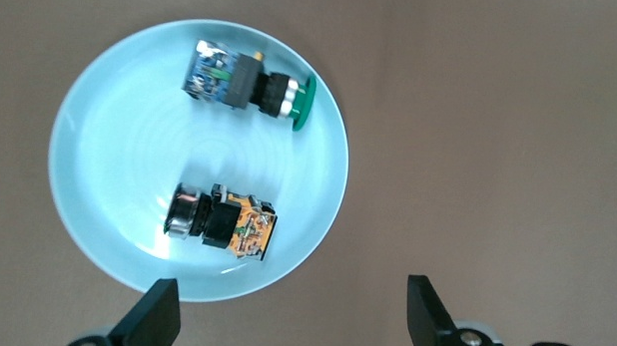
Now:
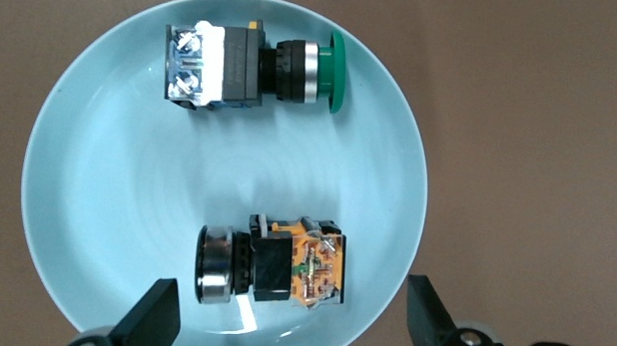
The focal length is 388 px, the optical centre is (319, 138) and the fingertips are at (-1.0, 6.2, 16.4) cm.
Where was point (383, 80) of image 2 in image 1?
[336, 118]
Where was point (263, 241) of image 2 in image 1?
[221, 205]
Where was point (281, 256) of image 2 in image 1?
[230, 218]
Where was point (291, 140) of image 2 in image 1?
[258, 138]
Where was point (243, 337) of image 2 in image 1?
[183, 267]
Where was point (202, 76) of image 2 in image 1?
[212, 81]
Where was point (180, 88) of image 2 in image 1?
[195, 85]
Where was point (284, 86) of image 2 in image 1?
[266, 104]
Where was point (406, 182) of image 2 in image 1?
[329, 193]
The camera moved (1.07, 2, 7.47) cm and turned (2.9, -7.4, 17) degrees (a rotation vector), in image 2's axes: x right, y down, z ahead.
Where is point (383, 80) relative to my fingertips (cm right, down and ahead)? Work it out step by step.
In image 1: (336, 118)
Lens distortion: small
With the camera's turn undone = (336, 118) rotated by (-2.9, 7.4, -17) degrees = (382, 126)
Parallax in y = 126 - 80 = 46 px
Pixels from centre = 126 - 138 = -12 px
Depth = (focal length * move down - pixels from centre * move ahead) / parallax = (388 * 2 - (-12) * 7.47) / 46 = (776 - (-89.64)) / 46 = 865.64 / 46 = 18.8 cm
Right of the camera = (x - centre x) * depth / focal length = (383 - 319) * 18.8 / 388 = 3.1 cm
Down from the camera = (y - centre y) * depth / focal length = (80 - 138) * 18.8 / 388 = -2.8 cm
From the fingertips = (right, down, depth) - fingertips = (3.1, -2.8, 18.8) - (-1.0, 6.2, 16.4) = (4.1, -9.0, 2.4) cm
Between the fingers? no
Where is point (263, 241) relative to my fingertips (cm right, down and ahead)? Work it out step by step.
In image 1: (221, 205)
Lens distortion: small
With the camera's turn undone = (221, 205) rotated by (-2.9, 7.4, -17) degrees = (298, 242)
Parallax in x = 298 - 263 = 35 px
Pixels from centre = 298 - 319 = -21 px
Depth = (focal length * move right - pixels from centre * move ahead) / parallax = (388 * 1.07 - (-21) * 7.47) / 35 = (415.16 - (-156.87)) / 35 = 572.03 / 35 = 16.3 cm
Right of the camera = (x - centre x) * depth / focal length = (263 - 319) * 16.3 / 388 = -2.4 cm
Down from the camera = (y - centre y) * depth / focal length = (241 - 138) * 16.3 / 388 = 4.3 cm
From the fingertips = (right, down, depth) - fingertips = (-2.4, 4.3, 16.3) - (-1.0, 6.2, 16.4) = (-1.4, -1.9, -0.1) cm
Between the fingers? no
